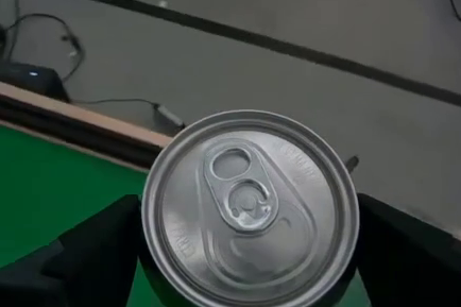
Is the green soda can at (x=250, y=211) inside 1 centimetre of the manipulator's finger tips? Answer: No.
